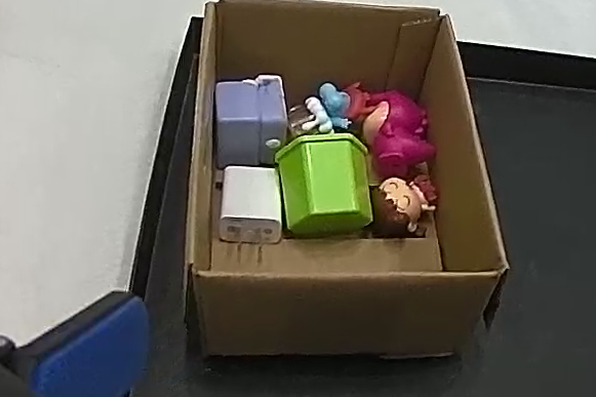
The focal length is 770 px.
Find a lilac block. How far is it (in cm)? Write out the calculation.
Location: (248, 128)
Endpoints: (248, 80), (251, 165)
Size in the image = √((251 − 248)² + (165 − 80)²) = 85 px
Actual size ≈ 5.3 cm
Depth = focal length × actual size ÷ size in the image = 770 × 5.3 ÷ 85 = 48.0 cm
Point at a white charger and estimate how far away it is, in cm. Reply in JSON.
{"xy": [253, 216], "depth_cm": 43.1}
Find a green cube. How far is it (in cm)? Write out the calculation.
Location: (322, 184)
Endpoints: (318, 135), (331, 235)
Size in the image = √((331 − 318)² + (235 − 135)²) = 101 px
Actual size ≈ 5.8 cm
Depth = focal length × actual size ÷ size in the image = 770 × 5.8 ÷ 101 = 44.2 cm
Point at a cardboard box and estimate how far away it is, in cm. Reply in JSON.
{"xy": [328, 294], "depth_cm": 34.9}
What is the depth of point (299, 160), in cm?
43.9
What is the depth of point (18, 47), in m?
0.535
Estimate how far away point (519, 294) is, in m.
0.470
